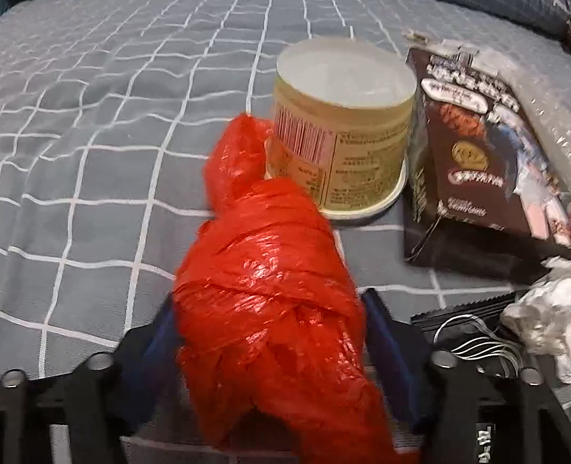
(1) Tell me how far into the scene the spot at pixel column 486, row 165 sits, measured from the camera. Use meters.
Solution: 0.133 m.
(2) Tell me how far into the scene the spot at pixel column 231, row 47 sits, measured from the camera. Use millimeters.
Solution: 269 mm.
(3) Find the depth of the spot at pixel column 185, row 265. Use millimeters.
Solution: 103 mm.
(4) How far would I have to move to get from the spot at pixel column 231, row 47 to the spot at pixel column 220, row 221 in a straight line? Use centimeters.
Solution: 23.6 cm.
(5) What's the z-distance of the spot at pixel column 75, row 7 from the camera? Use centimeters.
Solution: 41.9 cm.
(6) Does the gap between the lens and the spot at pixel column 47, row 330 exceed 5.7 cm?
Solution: Yes.
